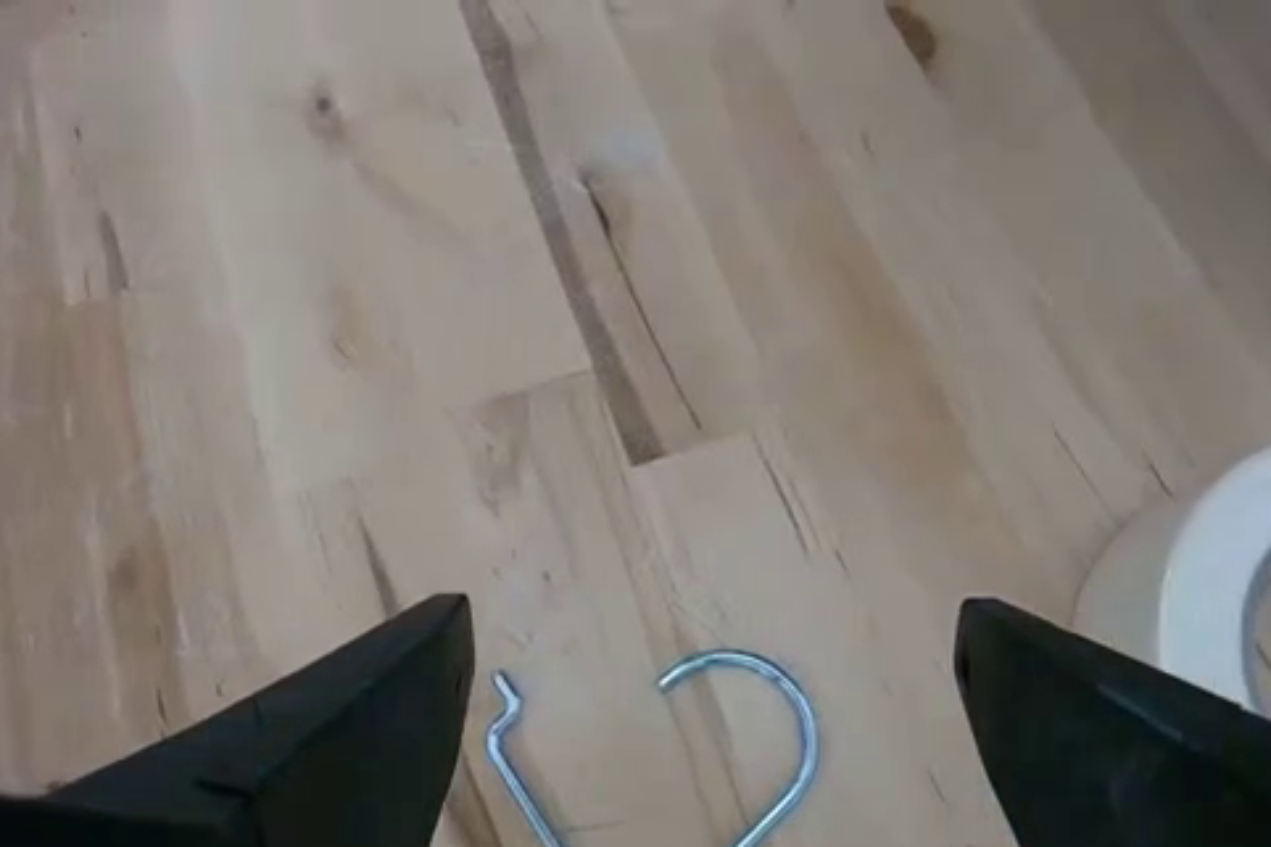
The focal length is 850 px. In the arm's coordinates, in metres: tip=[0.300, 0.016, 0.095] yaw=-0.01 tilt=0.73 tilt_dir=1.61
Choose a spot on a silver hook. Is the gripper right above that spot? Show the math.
Silver hook: at (723, 658)
Spot straight below the gripper: (696, 710)
Error right in the picture ≈ 0.007 m
Error up in the picture ≈ 0.012 m
Picture right, in the arm's axes = (cos(yaw), sin(yaw)) = (cos(-0.01), sin(-0.01)) = (1.000, -0.010)
Picture up, in the arm's axes = (-sin(yaw), cos(yaw)) = (0.010, 1.000)
Move = error right · picture right + error up · picture up = 0.007 · (1.000, -0.010) + 0.012 · (0.010, 1.000) = (0.007, 0.012) m
Goal = tip + move = (0.300, 0.016) + (0.007, 0.012) = (0.307, 0.028) m
Length of the move = √(0.007² + 0.012²) = 0.014 m
Lined up (within 0.02 m)? 0.014 < 0.02, so yes
